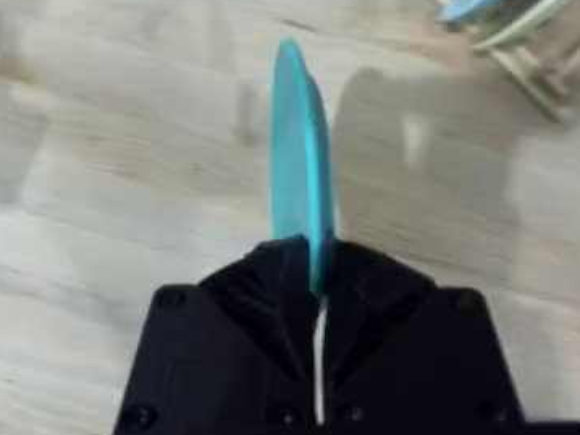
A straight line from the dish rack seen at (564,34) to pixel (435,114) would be 9.7cm long.
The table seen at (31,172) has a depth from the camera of 44.6cm.
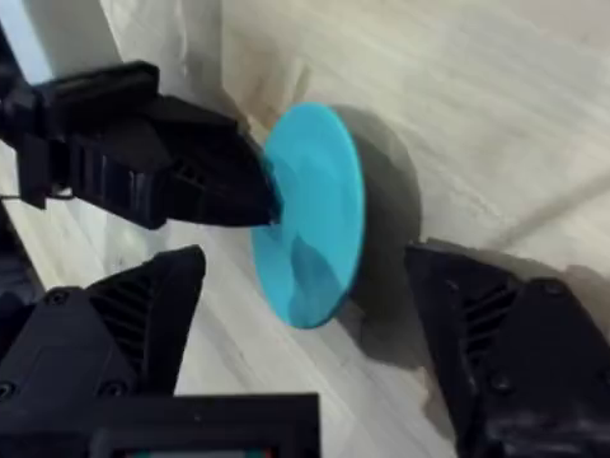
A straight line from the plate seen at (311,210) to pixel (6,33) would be 17.6cm long.
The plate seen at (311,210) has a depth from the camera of 23.6cm.
